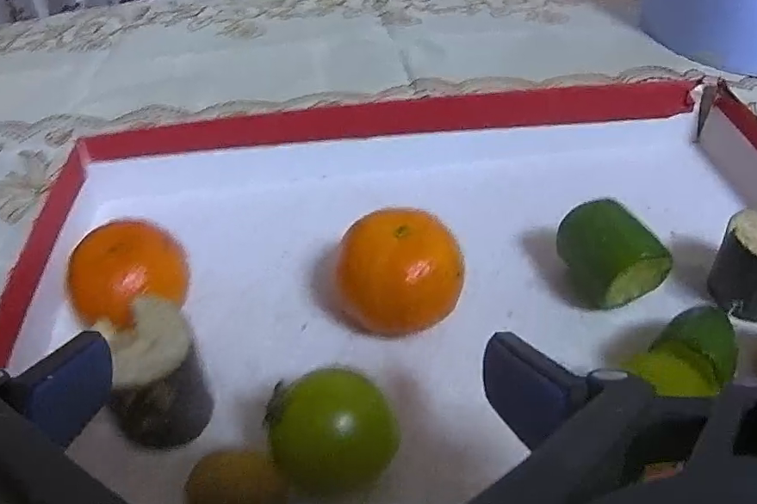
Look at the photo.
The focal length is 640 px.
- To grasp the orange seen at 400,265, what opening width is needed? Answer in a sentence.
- I'd put it at 4 cm.
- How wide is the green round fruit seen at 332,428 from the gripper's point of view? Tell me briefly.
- Something like 3 cm.
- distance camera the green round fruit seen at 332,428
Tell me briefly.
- Looks like 15 cm.
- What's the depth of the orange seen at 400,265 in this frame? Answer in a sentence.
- It's about 19 cm away.
